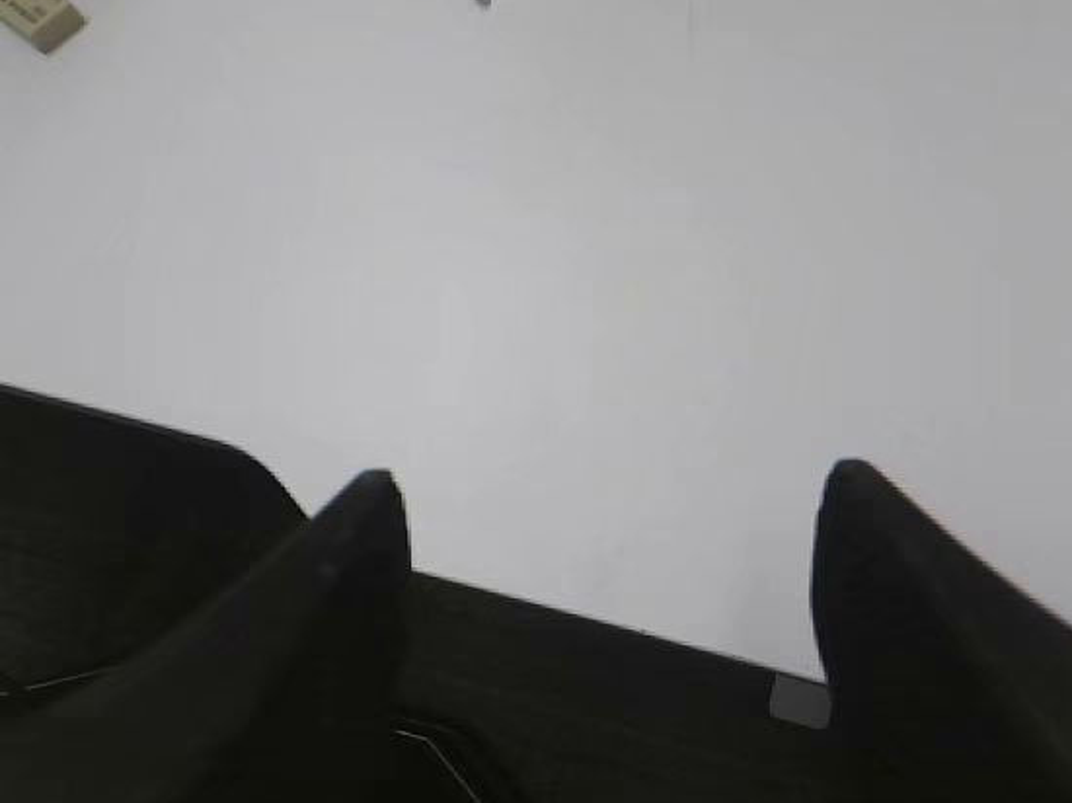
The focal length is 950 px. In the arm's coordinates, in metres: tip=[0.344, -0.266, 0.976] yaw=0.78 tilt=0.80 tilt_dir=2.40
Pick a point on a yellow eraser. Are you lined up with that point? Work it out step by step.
Yellow eraser: pixel (36, 12)
Where the gripper would land, going straight down: (635, 639)
Gap right in the picture ≈ -0.228 m
Gap up in the picture ≈ 0.234 m
Picture right, in the arm's axes = (cos(yaw), sin(yaw)) = (cos(0.78), sin(0.78)) = (0.711, 0.703)
Picture up, in the arm's axes = (-sin(yaw), cos(yaw)) = (-0.703, 0.711)
Move = gap right × picture right + gap up × picture up = -0.228 × (0.711, 0.703) + 0.234 × (-0.703, 0.711) = (-0.327, 0.006) m
Target = tip + move = (0.344, -0.266) + (-0.327, 0.006) = (0.017, -0.260) m
Length of the move = √((-0.327)² + 0.006²) = 0.327 m
Lined up (within 0.02 m)? 0.327 ≥ 0.02, so no
